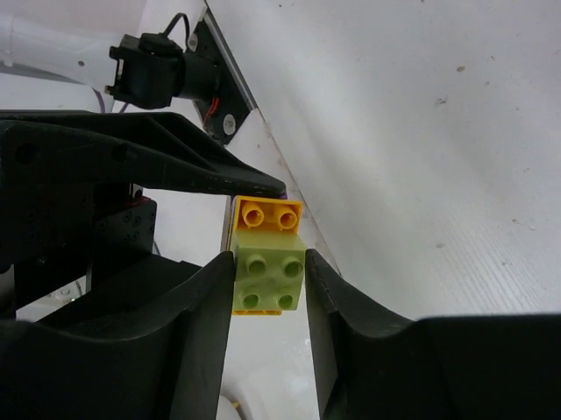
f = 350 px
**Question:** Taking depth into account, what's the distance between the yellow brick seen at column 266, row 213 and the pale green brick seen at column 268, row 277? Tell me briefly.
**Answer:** I get 35mm.

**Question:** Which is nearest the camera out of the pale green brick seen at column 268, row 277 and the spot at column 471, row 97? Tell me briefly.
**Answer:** The pale green brick seen at column 268, row 277 is nearer.

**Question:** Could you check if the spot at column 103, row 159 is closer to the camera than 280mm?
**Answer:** yes

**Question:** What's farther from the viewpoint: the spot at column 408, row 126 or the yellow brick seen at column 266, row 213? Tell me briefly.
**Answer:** The spot at column 408, row 126, by depth.

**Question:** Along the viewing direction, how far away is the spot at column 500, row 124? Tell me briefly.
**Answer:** Maybe 250mm.

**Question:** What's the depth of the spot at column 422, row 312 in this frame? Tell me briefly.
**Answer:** Its depth is about 311mm.

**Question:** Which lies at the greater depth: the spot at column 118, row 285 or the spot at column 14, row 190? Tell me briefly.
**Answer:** The spot at column 118, row 285, I'd say.

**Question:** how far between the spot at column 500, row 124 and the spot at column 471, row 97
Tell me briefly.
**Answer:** ~31mm

